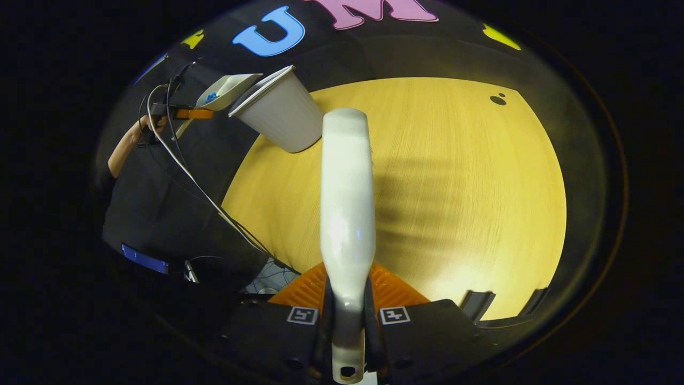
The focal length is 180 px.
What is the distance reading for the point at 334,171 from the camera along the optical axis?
0.11 meters

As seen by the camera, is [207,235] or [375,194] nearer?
[375,194]

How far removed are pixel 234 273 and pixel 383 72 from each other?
65.02 inches

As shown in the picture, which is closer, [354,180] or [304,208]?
[354,180]

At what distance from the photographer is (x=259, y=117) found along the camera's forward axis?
1.111 ft

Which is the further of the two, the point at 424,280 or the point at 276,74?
the point at 276,74

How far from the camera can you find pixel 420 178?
0.31 metres

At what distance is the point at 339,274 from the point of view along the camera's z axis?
0.10m

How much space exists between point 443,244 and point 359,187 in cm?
23.1

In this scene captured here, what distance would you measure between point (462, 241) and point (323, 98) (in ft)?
2.32

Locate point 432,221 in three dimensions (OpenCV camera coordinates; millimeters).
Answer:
(156, 50, 269)

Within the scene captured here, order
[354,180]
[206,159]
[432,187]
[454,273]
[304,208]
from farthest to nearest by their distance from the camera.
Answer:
[206,159], [304,208], [432,187], [454,273], [354,180]

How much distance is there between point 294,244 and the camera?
14.62 inches

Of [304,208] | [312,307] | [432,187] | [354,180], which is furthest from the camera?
[304,208]

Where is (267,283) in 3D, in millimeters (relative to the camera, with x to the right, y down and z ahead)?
(-609, 799, 1122)

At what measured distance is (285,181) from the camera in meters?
0.47

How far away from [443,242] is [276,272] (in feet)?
4.07

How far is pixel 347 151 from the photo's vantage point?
11.7cm

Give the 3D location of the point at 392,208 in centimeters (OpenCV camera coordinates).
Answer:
(9.2, 2.6, 31.0)

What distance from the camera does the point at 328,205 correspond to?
109 mm

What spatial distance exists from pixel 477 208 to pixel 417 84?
1.586ft

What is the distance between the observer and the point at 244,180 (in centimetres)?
58.3

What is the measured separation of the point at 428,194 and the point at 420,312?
267 millimetres
